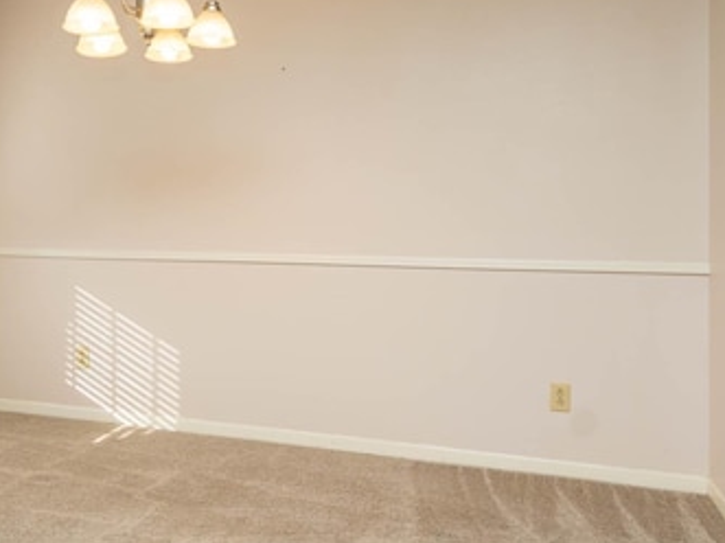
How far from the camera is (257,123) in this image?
3502 millimetres

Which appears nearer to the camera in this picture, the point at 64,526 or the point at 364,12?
the point at 64,526

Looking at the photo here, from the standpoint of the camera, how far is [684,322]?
325 centimetres

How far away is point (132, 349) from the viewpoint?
12.3 ft

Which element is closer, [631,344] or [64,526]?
[64,526]

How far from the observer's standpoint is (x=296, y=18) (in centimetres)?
341

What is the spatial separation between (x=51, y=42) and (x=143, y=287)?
1520mm

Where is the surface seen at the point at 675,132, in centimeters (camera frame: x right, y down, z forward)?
(129, -60, 318)

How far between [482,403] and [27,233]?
8.69 ft

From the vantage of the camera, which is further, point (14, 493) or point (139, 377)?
point (139, 377)

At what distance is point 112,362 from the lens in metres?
3.76

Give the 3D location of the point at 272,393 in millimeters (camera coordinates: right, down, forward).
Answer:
(-476, 617, 3612)

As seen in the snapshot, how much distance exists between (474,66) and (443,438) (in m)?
1.74

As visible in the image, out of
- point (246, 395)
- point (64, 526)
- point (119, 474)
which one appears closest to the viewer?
point (64, 526)

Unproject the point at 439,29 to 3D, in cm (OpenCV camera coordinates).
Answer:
(35, -114, 330)

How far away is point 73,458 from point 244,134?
1.80 metres

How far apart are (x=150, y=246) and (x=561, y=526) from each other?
2311mm

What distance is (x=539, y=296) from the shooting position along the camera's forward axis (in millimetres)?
3337

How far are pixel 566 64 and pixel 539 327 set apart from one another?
1176 mm

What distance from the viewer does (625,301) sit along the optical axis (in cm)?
328

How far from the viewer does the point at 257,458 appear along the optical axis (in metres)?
3.37

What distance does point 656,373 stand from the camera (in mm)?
3291

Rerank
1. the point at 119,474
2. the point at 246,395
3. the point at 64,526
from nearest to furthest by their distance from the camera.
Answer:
1. the point at 64,526
2. the point at 119,474
3. the point at 246,395
